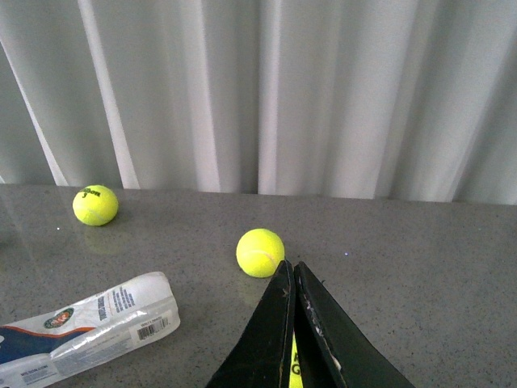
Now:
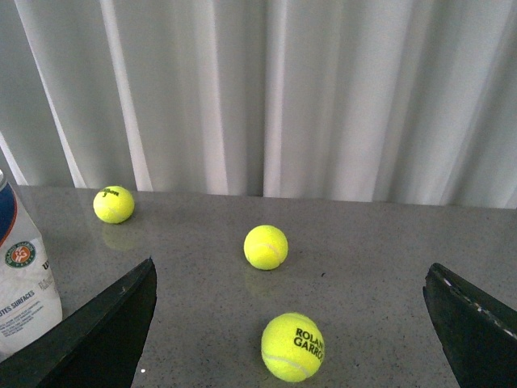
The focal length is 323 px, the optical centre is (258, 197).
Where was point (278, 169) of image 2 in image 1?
[273, 165]
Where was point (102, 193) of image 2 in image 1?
[82, 194]
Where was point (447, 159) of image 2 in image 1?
[454, 153]
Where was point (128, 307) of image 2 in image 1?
on the gripper
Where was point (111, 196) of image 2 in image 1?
[92, 196]
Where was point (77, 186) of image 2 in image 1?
[58, 184]
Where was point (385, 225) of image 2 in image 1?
[389, 225]
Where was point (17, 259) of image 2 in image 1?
out of view
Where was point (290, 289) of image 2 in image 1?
hidden
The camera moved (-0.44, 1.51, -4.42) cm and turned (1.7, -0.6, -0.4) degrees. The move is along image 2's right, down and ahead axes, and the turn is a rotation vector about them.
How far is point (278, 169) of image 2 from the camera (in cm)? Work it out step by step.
In image 1: (273, 165)
Lens distortion: small
Corrected for the turn = (273, 165) rotated by (-1.7, 0.6, 0.4) degrees = (277, 175)
Parallax in y = 175 - 169 = 6 px, too small to triangulate
Depth by eye ≈ 65.7 cm
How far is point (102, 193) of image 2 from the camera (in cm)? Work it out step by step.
In image 1: (82, 194)
Lens distortion: small
Corrected for the turn = (82, 194) rotated by (-1.7, 0.6, 0.4) degrees = (86, 202)
Parallax in x = 86 - 102 = -16 px
Pixels from centre = 86 - 258 = -172 px
Depth = (focal length * move right - pixels from centre * move ahead) / parallax = (323 * (-0.44) - (-172) * (-4.42)) / (-16) = (-142.12 - 760.24) / (-16) = -902.36 / (-16) = 56.4 cm
